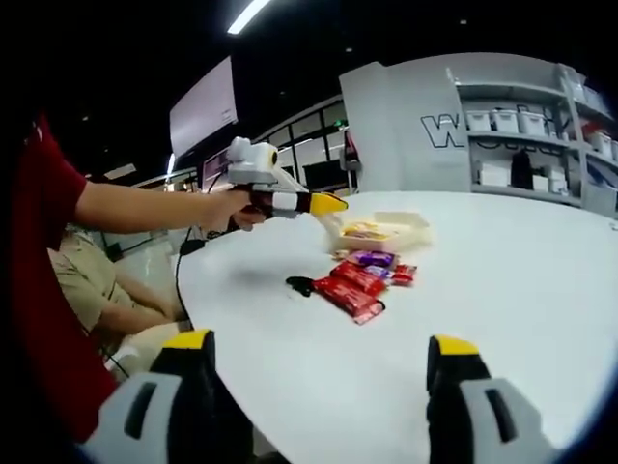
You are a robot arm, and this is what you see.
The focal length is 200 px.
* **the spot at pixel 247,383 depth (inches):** 5.1
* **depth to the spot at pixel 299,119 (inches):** 145.8
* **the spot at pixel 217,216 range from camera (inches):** 11.1
